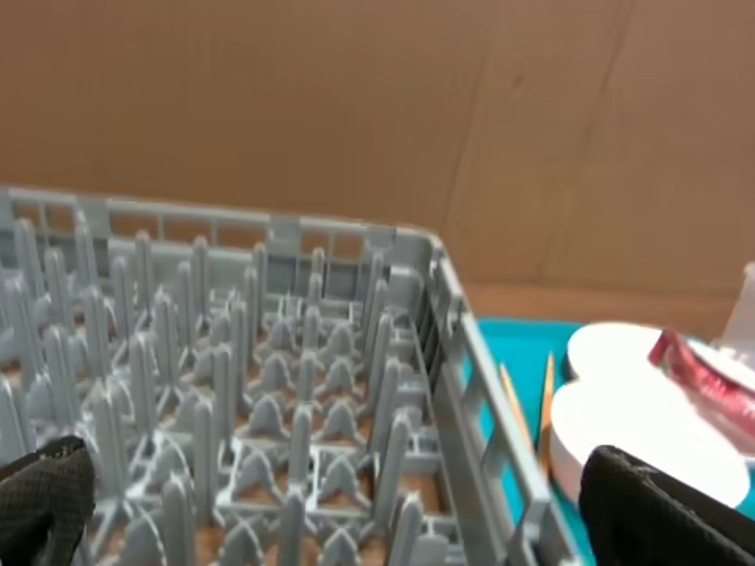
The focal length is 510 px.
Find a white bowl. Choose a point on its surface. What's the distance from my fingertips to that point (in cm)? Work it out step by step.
Where the fingertips would meet: pixel (335, 465), depth ≈ 9.5 cm
White bowl: pixel (618, 415), depth ≈ 37.4 cm
Forward = object depth − fingertip depth = 37.4 − 9.5 = 27.9 cm
Right of the fingertips ≈ 20.6 cm
Down from the fingertips ≈ 6.3 cm
Total distance = √(forward² + right² + down²) = √(27.9² + 20.6² + 6.3²) = 35.2 cm
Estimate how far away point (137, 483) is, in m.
0.309
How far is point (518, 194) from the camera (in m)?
0.612
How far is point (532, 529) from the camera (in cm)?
22.3
